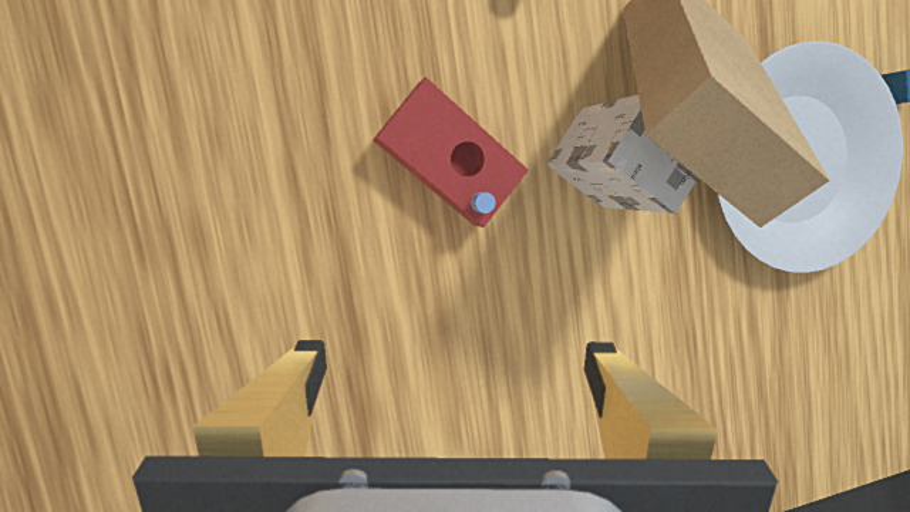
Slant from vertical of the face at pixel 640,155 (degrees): 90
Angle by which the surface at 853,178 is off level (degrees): 23
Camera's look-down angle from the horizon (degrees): 74
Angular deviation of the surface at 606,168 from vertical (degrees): 1
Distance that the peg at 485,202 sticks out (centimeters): 1.2
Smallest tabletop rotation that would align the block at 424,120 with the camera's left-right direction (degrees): 39
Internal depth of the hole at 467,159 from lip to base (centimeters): 1.7
